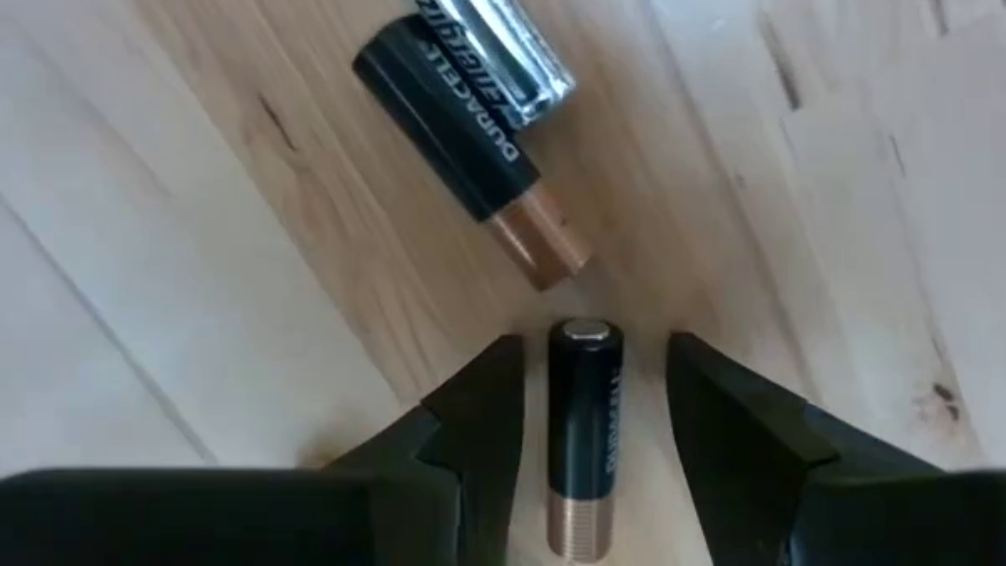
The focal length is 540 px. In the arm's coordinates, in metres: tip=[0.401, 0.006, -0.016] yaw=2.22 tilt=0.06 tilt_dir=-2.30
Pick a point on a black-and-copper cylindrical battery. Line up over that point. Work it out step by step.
Black-and-copper cylindrical battery: pixel (583, 432)
Where the gripper would land: (594, 362)
Error right in the picture ≈ -0.004 m
Error up in the picture ≈ -0.003 m
Picture right, in the arm's axes = (cos(yaw), sin(yaw)) = (cos(2.22), sin(2.22)) = (-0.605, 0.797)
Picture up, in the arm's axes = (-sin(yaw), cos(yaw)) = (-0.797, -0.605)
Move = error right × picture right + error up × picture up = -0.004 × (-0.605, 0.797) + (-0.003) × (-0.797, -0.605) = (0.005, -0.001) m
Target = tip + move = (0.401, 0.006) + (0.005, -0.001) = (0.406, 0.005) m
Length of the move = √(0.005² + (-0.001)²) = 0.005 m
Lined up before moving (within 0.02 m)? 0.005 < 0.02, so yes
